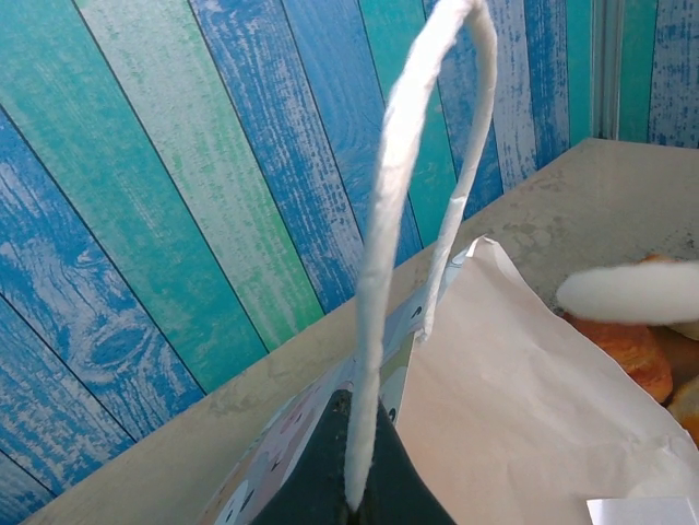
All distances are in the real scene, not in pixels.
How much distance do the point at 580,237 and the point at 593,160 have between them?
0.236m

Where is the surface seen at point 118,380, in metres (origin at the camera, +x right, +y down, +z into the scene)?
(-0.267, 0.134, 0.485)

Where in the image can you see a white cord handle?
[377,273]

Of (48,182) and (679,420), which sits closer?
(679,420)

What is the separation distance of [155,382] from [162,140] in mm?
282

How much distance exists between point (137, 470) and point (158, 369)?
11.1 centimetres

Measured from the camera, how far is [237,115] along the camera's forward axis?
470 millimetres

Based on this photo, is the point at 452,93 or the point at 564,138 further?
the point at 564,138

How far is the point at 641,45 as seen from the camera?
27.78 inches

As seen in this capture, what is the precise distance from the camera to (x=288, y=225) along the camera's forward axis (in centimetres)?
54.3

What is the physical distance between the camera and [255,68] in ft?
1.521

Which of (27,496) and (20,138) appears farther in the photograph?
(27,496)

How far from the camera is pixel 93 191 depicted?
41.8 cm

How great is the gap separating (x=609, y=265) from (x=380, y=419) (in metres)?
0.531

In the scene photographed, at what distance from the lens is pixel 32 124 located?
0.377 meters

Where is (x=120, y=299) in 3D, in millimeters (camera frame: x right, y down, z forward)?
(-252, 39, 462)

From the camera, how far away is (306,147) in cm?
52.3

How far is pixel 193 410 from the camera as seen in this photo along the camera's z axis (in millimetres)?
517
